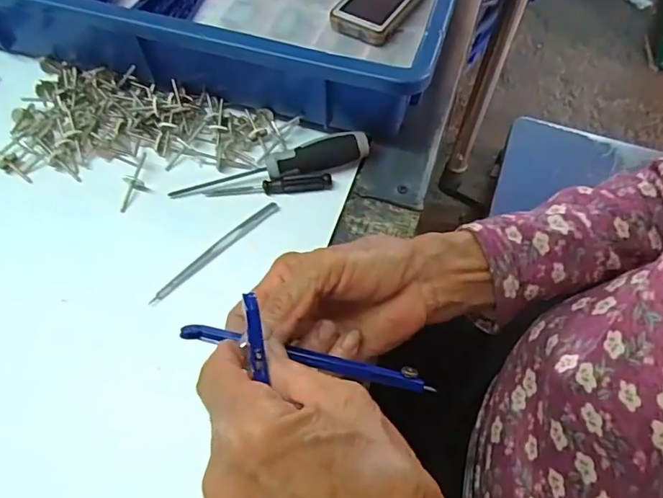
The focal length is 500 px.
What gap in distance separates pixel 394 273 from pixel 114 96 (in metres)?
0.29

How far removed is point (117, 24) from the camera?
36.4 centimetres

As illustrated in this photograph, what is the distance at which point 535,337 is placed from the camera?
294 millimetres

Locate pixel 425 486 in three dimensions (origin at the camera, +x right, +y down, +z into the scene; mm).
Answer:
(30, 76, 162)

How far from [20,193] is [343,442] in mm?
335

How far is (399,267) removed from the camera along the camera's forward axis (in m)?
0.26

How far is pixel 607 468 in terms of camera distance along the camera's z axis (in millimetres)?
227

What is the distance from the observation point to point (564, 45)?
166.8 cm

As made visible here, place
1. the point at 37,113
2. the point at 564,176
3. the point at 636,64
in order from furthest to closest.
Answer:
the point at 636,64
the point at 564,176
the point at 37,113

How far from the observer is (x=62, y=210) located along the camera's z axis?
375 millimetres

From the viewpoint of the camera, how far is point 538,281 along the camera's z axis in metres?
0.29

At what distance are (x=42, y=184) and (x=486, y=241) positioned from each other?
0.32 metres

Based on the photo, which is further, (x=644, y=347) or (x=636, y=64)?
(x=636, y=64)

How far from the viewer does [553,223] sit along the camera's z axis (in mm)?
294

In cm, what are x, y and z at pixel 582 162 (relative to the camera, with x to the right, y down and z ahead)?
(55.9, -19.3, 112.2)

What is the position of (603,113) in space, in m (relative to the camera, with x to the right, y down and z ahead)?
(0.780, -0.388, 1.441)

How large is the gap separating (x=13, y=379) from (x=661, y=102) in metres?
1.70

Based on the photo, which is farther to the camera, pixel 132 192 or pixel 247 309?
pixel 132 192

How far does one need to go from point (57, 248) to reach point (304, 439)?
0.29m

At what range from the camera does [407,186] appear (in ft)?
1.23

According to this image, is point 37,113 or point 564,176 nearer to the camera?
point 37,113

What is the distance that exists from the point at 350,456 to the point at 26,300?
29.3 cm

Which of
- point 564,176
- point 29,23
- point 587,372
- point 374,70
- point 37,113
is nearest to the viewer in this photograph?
point 587,372
